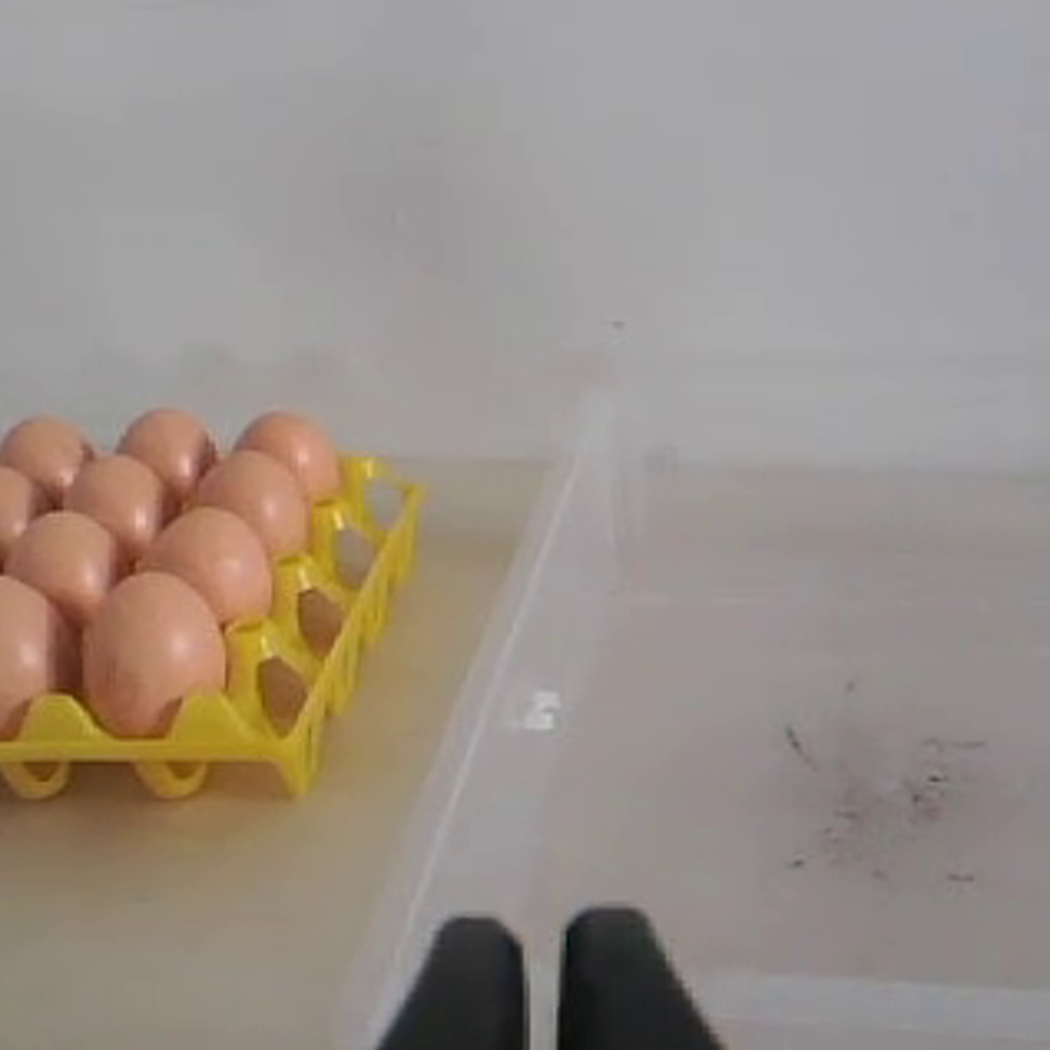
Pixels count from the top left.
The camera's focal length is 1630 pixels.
Considering the location of the yellow tray at (223,727), what displacement along the camera's left/right, up/down and forward/back would the front-row egg at (207,548) need to reach it? 2 cm to the right, then 6 cm down, then 5 cm back
Is the brown egg at (157,647) too wide for the jaws at an opening of 9 cm? No
Is the front-row egg at (207,548) wider than what fits between fingers that open to 2 cm? Yes
Does the brown egg at (157,647) need to be pushed right or left to be horizontally centred in the photo? Right
